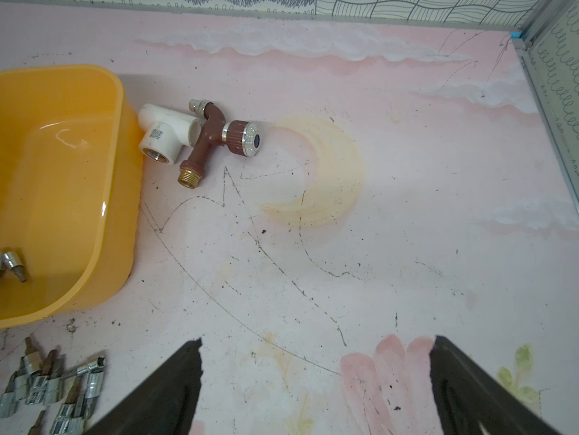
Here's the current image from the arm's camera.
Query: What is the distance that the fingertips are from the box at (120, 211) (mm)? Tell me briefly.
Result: About 234 millimeters straight-line.
